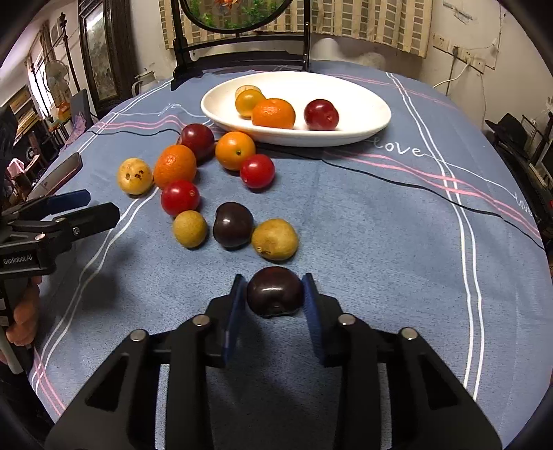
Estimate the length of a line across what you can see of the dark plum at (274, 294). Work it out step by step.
Physical size ≈ 2.8 cm
Opposite edges: (272, 266), (277, 316)
Size in the image = √((277 − 272)² + (316 − 266)²) = 50 px
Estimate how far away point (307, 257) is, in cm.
13.8
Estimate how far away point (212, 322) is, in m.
0.078
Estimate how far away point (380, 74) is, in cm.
40.9
